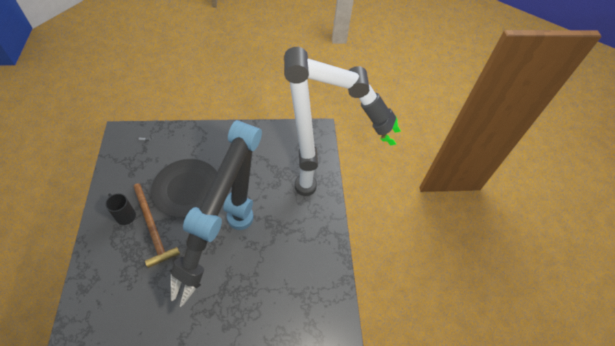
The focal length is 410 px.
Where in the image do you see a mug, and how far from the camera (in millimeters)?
[123,213], 1418 millimeters

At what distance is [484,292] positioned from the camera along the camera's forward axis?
220.6 centimetres

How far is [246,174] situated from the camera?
1.310 meters

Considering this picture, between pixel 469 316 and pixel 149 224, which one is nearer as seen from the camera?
pixel 149 224

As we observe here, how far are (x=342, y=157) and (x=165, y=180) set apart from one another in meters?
1.327

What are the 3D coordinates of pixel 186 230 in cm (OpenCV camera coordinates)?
(-32.8, 15.5, 111.3)

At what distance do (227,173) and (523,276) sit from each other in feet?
6.188

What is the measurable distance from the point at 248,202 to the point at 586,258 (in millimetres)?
2068

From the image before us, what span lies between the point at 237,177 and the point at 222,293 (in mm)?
392

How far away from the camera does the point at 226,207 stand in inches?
55.25

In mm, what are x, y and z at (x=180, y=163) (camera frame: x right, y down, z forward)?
(-501, -39, 1615)

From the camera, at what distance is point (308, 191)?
155.4 centimetres

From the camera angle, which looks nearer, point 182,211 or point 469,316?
point 182,211

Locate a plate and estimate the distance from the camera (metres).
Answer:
(182,186), 1.571 metres

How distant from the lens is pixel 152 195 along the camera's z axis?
1.526 metres

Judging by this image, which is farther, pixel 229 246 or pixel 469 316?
pixel 469 316

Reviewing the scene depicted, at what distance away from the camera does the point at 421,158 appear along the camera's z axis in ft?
8.776

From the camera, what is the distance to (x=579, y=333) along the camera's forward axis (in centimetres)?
211.2

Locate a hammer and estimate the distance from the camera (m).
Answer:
(153, 232), 1.438 m

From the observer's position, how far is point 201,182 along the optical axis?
1.584 m
